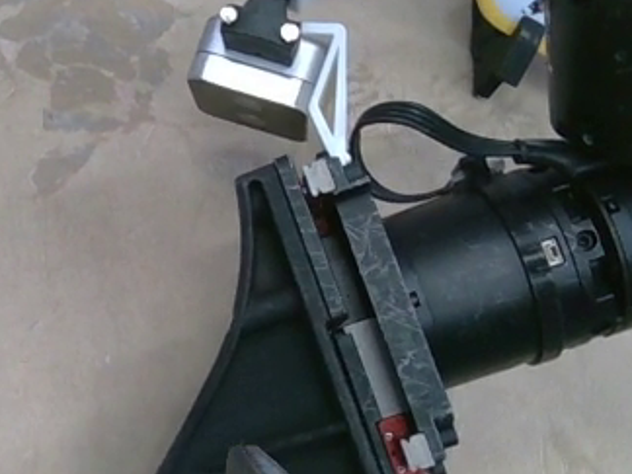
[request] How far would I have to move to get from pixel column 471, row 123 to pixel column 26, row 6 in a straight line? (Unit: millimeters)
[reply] 225 mm.
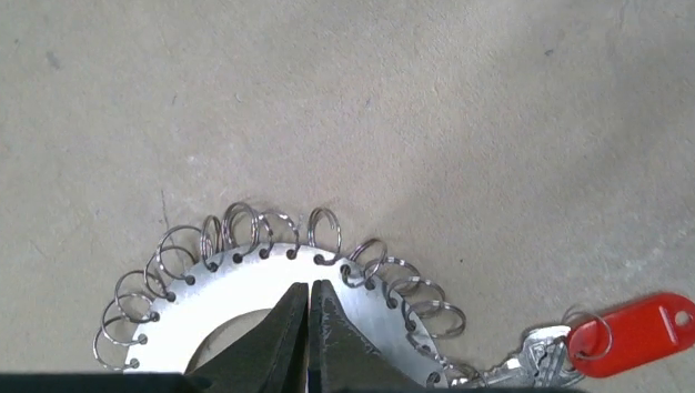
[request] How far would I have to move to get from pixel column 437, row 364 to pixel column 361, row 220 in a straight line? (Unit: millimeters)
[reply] 65 mm.
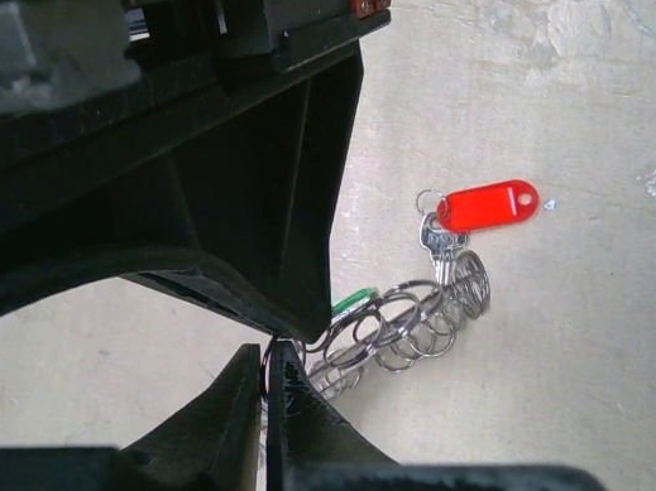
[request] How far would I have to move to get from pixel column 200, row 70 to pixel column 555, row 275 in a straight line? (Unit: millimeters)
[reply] 229 mm.
